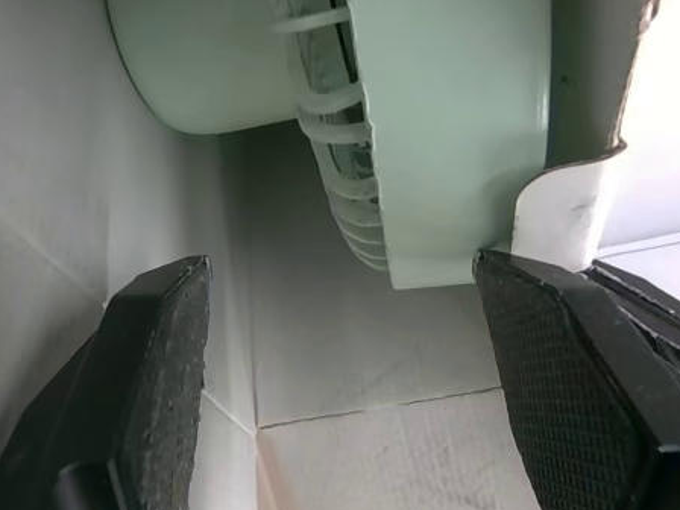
| depth at the point at (606, 413) | 6.4 cm. |
| the point at (538, 114) observed depth | 8.1 cm. |
| camera range to the point at (577, 195) | 8.7 cm. |
| the point at (603, 307) z-depth | 7.3 cm. |
| the point at (553, 418) distance from lens | 7.6 cm. |
| the point at (3, 402) depth from viewpoint | 7.4 cm. |
